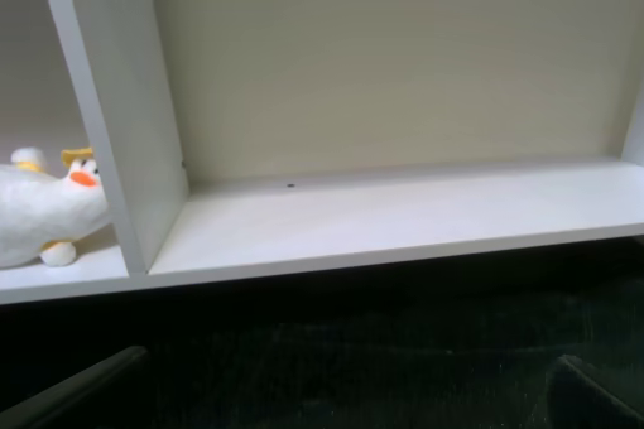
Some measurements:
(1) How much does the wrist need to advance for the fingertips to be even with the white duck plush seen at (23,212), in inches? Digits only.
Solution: 7.1
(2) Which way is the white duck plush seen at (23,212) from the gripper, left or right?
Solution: left
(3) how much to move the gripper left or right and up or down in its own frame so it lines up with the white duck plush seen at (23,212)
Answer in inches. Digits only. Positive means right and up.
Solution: -9.1, -2.0
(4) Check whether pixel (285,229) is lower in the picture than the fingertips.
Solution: no
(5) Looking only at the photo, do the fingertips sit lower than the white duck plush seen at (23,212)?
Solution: yes
